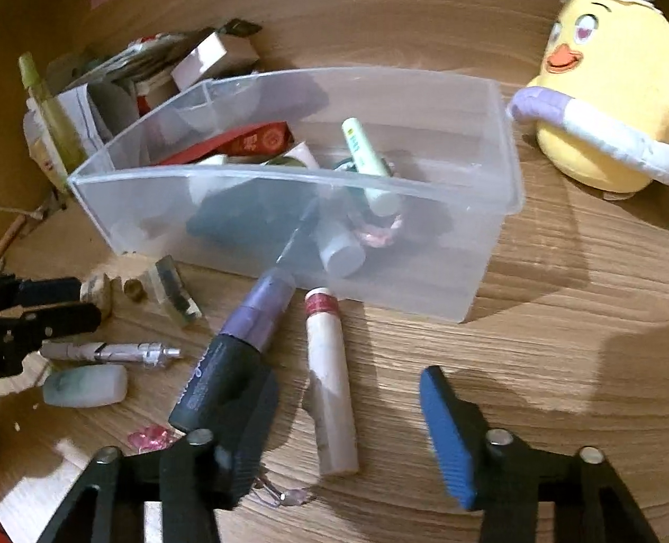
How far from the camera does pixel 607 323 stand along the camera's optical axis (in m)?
0.129

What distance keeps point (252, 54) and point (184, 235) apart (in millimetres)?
271

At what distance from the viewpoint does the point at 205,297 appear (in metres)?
0.177

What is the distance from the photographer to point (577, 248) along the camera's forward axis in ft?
0.545

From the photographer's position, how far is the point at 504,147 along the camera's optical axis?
0.112m

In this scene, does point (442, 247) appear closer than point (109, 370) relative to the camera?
Yes

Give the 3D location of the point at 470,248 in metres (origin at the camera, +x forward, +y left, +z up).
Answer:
(0.109, -0.048, 0.009)

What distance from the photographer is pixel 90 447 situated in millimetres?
118

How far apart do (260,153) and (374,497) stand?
235 mm

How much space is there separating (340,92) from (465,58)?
0.521 feet

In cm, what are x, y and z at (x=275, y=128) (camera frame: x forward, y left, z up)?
(23.9, 4.7, 11.4)

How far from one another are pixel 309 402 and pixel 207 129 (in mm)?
269

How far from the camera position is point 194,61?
271 millimetres

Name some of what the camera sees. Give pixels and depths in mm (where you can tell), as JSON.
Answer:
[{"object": "clear plastic bin", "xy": [300, 260]}, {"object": "white-green tube", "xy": [369, 165], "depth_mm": 178}, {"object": "pale green bottle", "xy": [86, 387], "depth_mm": 129}, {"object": "purple-black spray bottle", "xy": [242, 344], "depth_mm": 128}, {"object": "white-red tube", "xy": [329, 392], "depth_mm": 118}, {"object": "yellow chick plush", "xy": [617, 112]}]

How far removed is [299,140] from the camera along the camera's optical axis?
0.275m

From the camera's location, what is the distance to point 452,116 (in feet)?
0.698

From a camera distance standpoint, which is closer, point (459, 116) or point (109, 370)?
point (109, 370)

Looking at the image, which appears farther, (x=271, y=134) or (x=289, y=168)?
(x=271, y=134)
